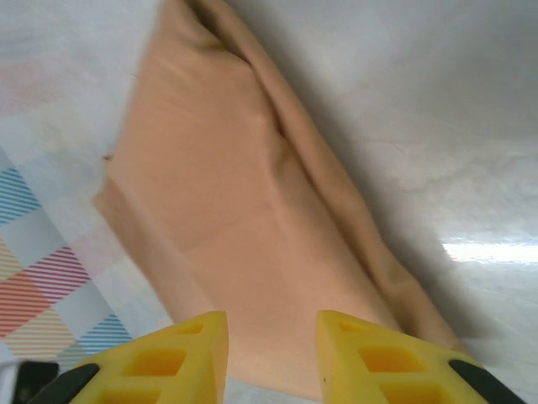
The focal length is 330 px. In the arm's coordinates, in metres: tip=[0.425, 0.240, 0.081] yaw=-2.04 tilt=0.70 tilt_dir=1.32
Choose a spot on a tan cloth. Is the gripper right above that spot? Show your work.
Tan cloth: at (244, 210)
Spot straight below the gripper: (356, 233)
Error right in the picture ≈ -0.056 m
Error up in the picture ≈ -0.013 m (measured in the arm's xy plane; from this camera angle, the point appears above the landing spot)
Picture right, in the arm's axes = (cos(yaw), sin(yaw)) = (cos(-2.04), sin(-2.04)) = (-0.452, -0.892)
Picture up, in the arm's axes = (-sin(yaw), cos(yaw)) = (0.892, -0.452)
Move = error right · picture right + error up · picture up = -0.056 · (-0.452, -0.892) + (-0.013) · (0.892, -0.452) = (0.014, 0.056) m
New position = tip + move = (0.425, 0.240) + (0.014, 0.056) = (0.439, 0.296) m
Length of the move = √(0.014² + 0.056²) = 0.058 m
Lined up (within 0.02 m)? 0.058 ≥ 0.02, so no
